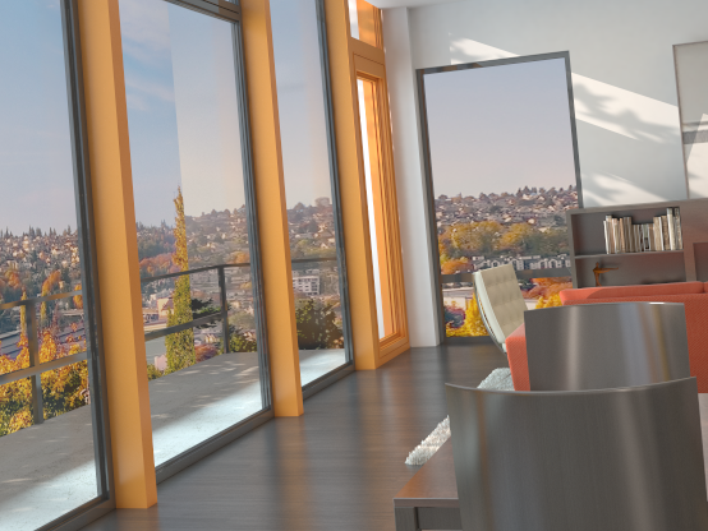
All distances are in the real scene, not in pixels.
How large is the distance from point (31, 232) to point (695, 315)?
304 centimetres

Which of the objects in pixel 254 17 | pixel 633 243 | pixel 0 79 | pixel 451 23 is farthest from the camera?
pixel 451 23

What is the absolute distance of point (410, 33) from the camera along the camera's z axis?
10.5 meters

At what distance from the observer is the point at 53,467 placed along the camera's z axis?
4963 mm

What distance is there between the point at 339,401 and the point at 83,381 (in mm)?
2967

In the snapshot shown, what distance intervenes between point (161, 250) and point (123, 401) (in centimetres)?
104

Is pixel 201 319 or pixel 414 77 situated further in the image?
pixel 414 77

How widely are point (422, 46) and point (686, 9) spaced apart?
233 centimetres

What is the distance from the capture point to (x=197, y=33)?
6.76 m

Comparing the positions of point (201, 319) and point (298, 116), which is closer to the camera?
point (201, 319)

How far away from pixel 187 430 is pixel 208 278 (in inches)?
36.5

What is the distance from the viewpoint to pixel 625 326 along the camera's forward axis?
11.9 feet

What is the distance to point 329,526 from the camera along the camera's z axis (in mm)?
4885

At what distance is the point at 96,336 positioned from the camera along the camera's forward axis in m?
5.34

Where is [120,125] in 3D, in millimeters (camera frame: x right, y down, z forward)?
(-1114, -666, 5324)

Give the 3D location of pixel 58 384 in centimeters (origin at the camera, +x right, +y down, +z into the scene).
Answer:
(-132, 53, 504)

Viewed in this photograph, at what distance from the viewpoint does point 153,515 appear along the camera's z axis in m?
5.26

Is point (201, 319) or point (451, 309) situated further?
point (451, 309)

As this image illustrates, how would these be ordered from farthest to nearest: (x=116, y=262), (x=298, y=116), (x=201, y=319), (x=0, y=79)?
(x=298, y=116) > (x=201, y=319) > (x=116, y=262) > (x=0, y=79)

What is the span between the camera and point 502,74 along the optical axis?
1043cm

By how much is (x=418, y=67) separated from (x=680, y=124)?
7.86 feet

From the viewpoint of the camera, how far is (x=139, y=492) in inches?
212

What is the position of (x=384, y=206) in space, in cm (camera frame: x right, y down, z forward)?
(27, -55, 1040)
